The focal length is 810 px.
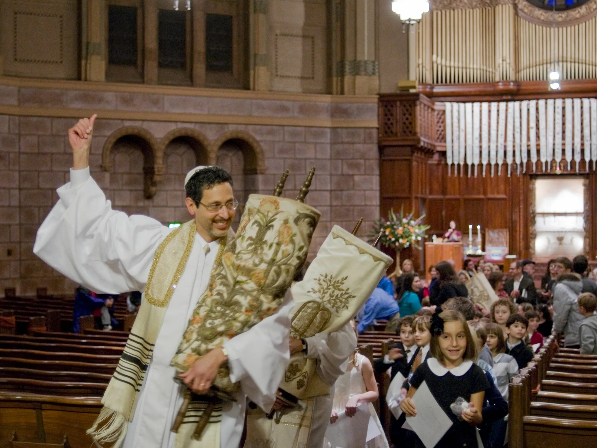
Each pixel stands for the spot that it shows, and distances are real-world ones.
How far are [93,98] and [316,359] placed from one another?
11.3m

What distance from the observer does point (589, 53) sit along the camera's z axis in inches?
692

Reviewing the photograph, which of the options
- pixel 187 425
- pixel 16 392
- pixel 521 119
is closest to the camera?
pixel 187 425

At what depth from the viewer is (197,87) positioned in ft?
49.1

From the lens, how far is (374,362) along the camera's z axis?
5.21 metres

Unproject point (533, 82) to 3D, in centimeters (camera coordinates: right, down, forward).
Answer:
(502, -302, 1747)

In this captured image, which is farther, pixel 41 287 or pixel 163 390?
pixel 41 287

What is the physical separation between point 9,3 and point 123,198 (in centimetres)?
382

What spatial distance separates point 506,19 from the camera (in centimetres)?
1755

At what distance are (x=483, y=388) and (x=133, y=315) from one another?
4942 millimetres

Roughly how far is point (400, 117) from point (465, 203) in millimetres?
3254

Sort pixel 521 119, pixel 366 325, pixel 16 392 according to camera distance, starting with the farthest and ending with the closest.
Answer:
pixel 521 119, pixel 366 325, pixel 16 392

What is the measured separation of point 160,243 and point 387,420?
3804 millimetres

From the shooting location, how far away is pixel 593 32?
691 inches

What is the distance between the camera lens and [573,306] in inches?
309

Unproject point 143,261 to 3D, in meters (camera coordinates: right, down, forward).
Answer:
(-0.57, 0.14, 2.99)

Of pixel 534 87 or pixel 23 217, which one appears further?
pixel 534 87

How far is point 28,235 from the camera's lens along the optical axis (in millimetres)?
13613

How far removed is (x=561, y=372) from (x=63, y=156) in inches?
395

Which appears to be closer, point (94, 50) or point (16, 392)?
point (16, 392)

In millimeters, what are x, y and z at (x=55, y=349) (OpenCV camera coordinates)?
(-1987, 1026, 6623)

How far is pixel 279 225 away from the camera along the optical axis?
8.70 feet

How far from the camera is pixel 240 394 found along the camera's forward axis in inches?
109
